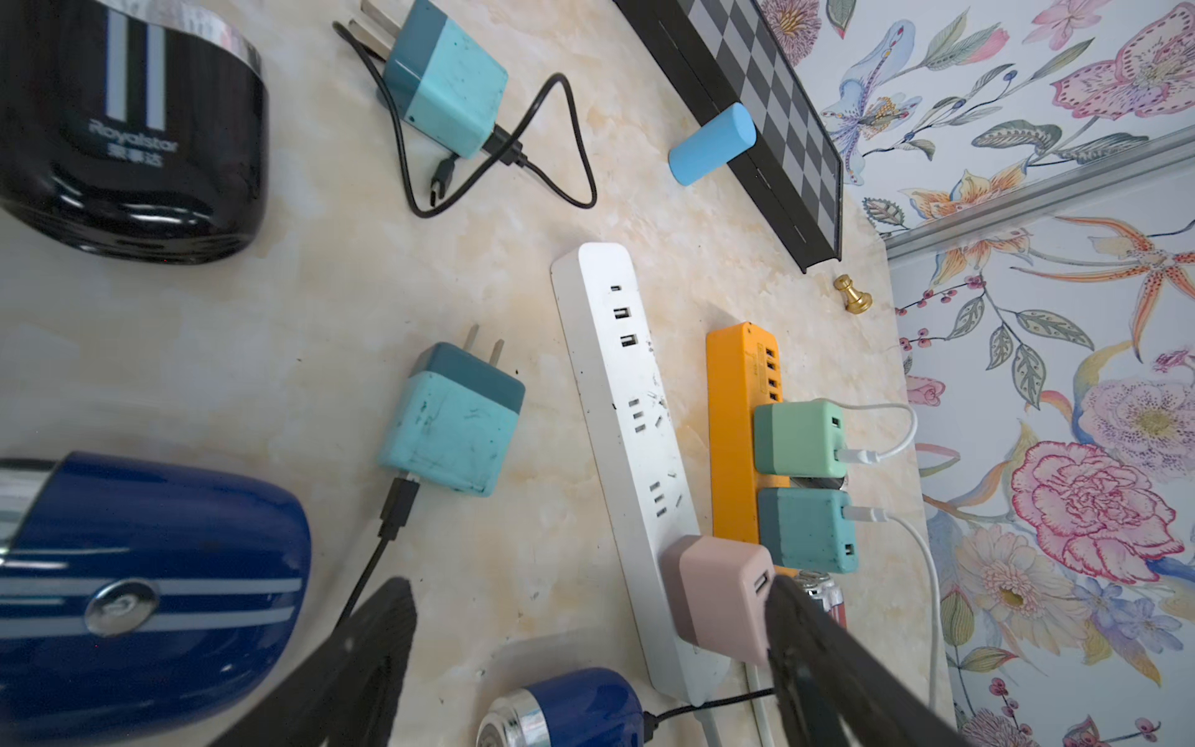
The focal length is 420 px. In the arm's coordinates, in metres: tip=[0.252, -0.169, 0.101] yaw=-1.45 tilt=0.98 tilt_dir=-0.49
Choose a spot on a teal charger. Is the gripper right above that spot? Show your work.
Teal charger: pixel (450, 437)
Going straight down, the gripper lands at: (436, 557)
Error right in the picture ~ -0.009 m, after correcting for the viewing angle (in raw pixels, the point is right of the landing spot)
Error up in the picture ~ 0.040 m
Picture right, in the arm's axes = (cos(yaw), sin(yaw)) = (cos(-1.45), sin(-1.45)) = (0.121, -0.993)
Picture up, in the arm's axes = (-sin(yaw), cos(yaw)) = (0.993, 0.121)
Move = error right * picture right + error up * picture up = -0.009 * (0.121, -0.993) + 0.040 * (0.993, 0.121) = (0.039, 0.014) m
Goal = tip + move = (0.252, -0.169) + (0.039, 0.014) = (0.291, -0.155) m
Distance to move = sqrt(0.039**2 + 0.014**2) = 0.041 m
Lined up (within 0.02 m)? 0.041 >= 0.02, so no
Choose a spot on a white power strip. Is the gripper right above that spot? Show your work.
White power strip: pixel (632, 434)
Going straight down, the gripper lands at: (436, 557)
Error right in the picture ~ 0.084 m
Error up in the picture ~ 0.048 m
Picture right, in the arm's axes = (cos(yaw), sin(yaw)) = (cos(-1.45), sin(-1.45)) = (0.121, -0.993)
Picture up, in the arm's axes = (-sin(yaw), cos(yaw)) = (0.993, 0.121)
Move = error right * picture right + error up * picture up = 0.084 * (0.121, -0.993) + 0.048 * (0.993, 0.121) = (0.058, -0.078) m
Goal = tip + move = (0.252, -0.169) + (0.058, -0.078) = (0.310, -0.247) m
Distance to move = sqrt(0.058**2 + (-0.078)**2) = 0.097 m
Lined up (within 0.02 m)? 0.097 >= 0.02, so no
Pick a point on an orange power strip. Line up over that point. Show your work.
Orange power strip: pixel (740, 348)
Going straight down, the gripper lands at: (436, 557)
Error right in the picture ~ 0.189 m
Error up in the picture ~ 0.110 m
Picture right, in the arm's axes = (cos(yaw), sin(yaw)) = (cos(-1.45), sin(-1.45)) = (0.121, -0.993)
Picture up, in the arm's axes = (-sin(yaw), cos(yaw)) = (0.993, 0.121)
Move = error right * picture right + error up * picture up = 0.189 * (0.121, -0.993) + 0.110 * (0.993, 0.121) = (0.132, -0.174) m
Goal = tip + move = (0.252, -0.169) + (0.132, -0.174) = (0.384, -0.343) m
Distance to move = sqrt(0.132**2 + (-0.174)**2) = 0.218 m
Lined up already (within 0.02 m)? 0.218 >= 0.02, so no
